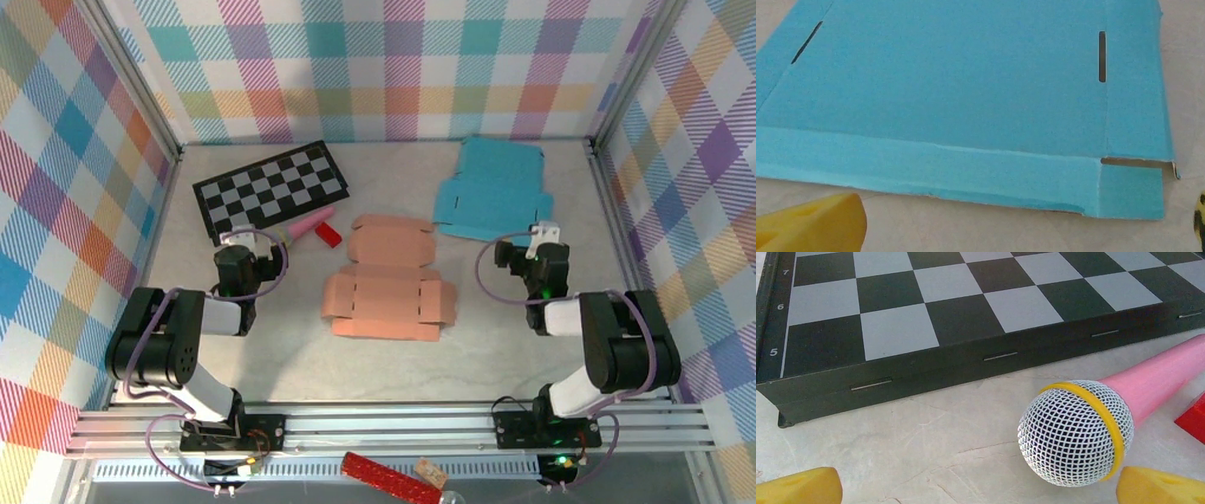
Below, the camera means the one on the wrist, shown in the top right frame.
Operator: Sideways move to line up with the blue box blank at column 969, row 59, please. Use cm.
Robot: 3.5 cm to the left
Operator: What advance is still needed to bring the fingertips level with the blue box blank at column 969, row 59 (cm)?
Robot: 12.2 cm
